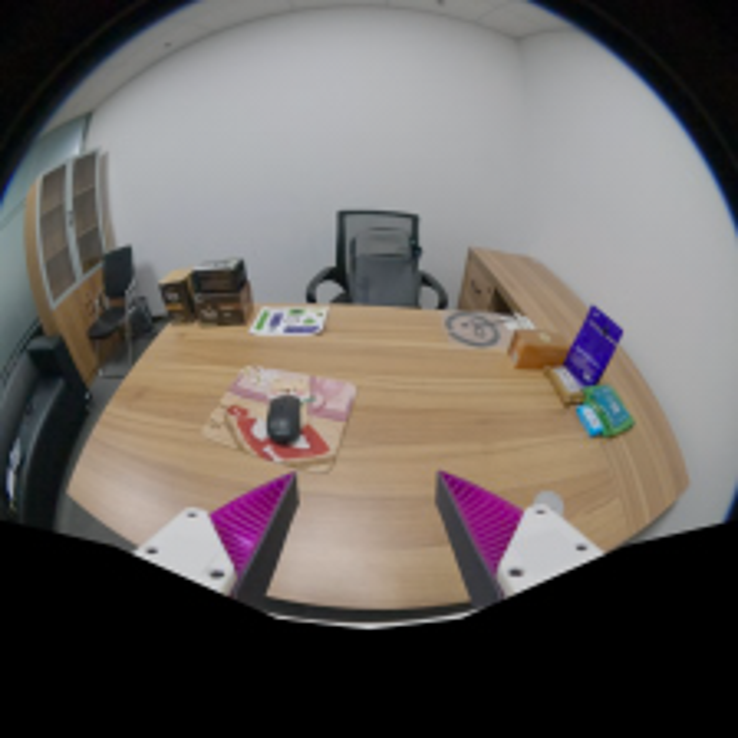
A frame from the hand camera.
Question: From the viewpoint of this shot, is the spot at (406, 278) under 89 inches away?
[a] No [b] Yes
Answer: [b]

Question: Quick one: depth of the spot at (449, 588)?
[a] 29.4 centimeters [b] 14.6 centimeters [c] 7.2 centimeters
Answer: [a]

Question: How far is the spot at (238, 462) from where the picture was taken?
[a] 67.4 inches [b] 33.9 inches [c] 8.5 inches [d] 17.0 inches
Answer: [d]

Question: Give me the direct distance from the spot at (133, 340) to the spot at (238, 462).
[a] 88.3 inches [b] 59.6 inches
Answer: [a]

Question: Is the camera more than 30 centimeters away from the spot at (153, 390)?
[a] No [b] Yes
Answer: [b]

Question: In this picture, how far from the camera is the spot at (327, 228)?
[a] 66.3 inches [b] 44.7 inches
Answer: [a]

